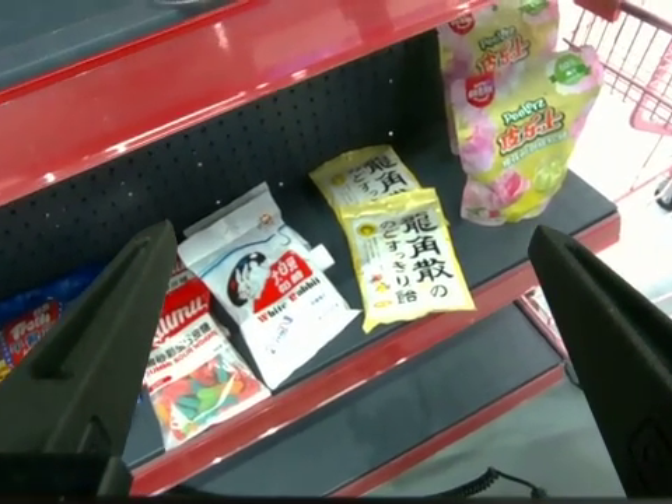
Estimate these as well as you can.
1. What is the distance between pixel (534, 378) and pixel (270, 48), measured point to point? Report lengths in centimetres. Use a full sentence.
The vector from pixel (534, 378) to pixel (270, 48) has a length of 87.4 centimeters.
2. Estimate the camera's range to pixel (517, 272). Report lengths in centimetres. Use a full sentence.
The z-distance from the camera to pixel (517, 272) is 59.2 centimeters.
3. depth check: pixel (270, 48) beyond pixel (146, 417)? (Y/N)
N
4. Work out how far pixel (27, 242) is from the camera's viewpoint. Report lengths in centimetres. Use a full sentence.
From the lens, pixel (27, 242) is about 56.3 centimeters away.
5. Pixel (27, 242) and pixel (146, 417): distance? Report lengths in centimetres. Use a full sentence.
Taking depth into account, pixel (27, 242) and pixel (146, 417) are 26.8 centimeters apart.
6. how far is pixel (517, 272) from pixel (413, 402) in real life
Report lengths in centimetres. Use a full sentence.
The vector from pixel (413, 402) to pixel (517, 272) has a length of 40.4 centimeters.
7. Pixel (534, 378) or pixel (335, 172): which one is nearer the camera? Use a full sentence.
Comparing pixel (534, 378) and pixel (335, 172), the smaller distance from the camera belongs to pixel (335, 172).
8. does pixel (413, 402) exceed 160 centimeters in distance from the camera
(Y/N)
N
